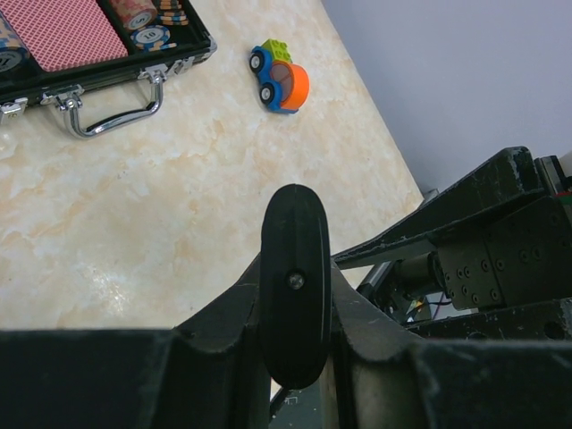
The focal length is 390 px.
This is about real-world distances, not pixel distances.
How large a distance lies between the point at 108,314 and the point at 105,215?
0.083m

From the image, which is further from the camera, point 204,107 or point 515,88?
point 515,88

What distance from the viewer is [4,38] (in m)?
0.273

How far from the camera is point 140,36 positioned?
0.390 metres

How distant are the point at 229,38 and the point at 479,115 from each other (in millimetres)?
510

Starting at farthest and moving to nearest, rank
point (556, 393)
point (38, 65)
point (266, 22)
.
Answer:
point (266, 22) > point (38, 65) > point (556, 393)

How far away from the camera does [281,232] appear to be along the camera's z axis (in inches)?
3.53

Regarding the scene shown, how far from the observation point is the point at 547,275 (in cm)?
15.5

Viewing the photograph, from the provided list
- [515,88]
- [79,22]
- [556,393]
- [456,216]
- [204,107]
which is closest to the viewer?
[556,393]

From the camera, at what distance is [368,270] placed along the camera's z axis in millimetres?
586

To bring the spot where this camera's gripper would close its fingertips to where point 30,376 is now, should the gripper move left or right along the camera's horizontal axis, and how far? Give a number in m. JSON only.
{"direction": "left", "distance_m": 0.025}

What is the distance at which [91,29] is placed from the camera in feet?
1.160

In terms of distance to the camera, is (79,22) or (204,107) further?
(204,107)

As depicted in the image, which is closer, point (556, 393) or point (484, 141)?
point (556, 393)

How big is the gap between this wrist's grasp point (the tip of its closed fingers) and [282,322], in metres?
0.063

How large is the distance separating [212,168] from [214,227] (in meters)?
0.070

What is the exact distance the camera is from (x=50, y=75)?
29.4 cm

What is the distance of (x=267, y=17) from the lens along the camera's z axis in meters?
0.605

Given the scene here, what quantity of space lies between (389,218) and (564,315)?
550 mm

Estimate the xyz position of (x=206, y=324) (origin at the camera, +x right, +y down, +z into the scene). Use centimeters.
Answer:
(-1.7, 2.4, 8.5)

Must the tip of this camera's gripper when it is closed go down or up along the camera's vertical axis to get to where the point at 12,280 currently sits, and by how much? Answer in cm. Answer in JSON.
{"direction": "down", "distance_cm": 2.7}

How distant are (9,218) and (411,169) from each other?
767 mm

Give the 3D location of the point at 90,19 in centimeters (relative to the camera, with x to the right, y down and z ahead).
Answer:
(-18.0, -18.1, 35.7)

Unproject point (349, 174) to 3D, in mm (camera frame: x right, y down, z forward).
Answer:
(103, -65, 629)

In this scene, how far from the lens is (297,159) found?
1.790 ft

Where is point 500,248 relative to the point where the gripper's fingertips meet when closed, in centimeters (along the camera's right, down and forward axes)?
(9.9, -0.3, 3.1)

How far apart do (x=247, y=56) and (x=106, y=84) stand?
242mm
